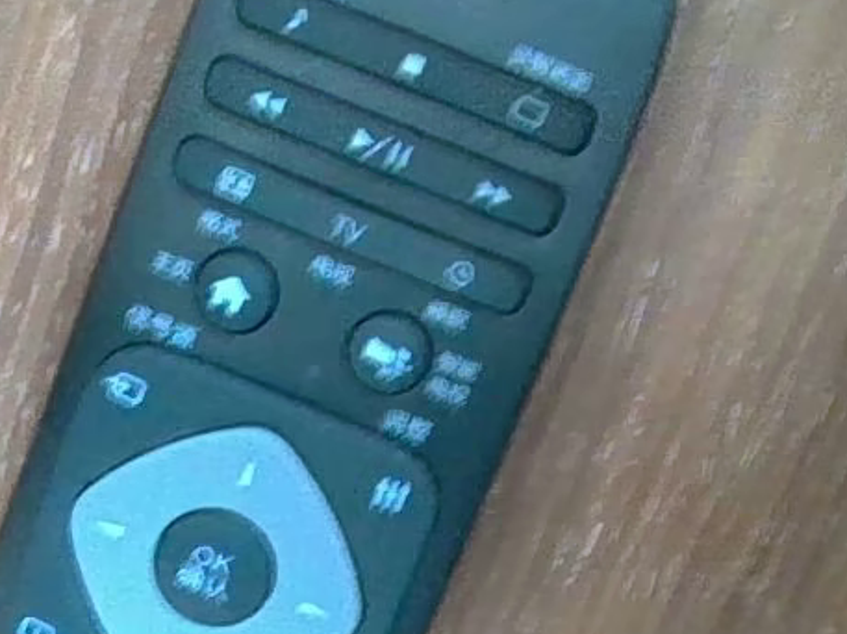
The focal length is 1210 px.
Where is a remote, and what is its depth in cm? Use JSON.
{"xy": [264, 453], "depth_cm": 13.0}
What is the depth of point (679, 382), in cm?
14.6
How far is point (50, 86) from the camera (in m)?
0.146
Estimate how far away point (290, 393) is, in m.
0.131
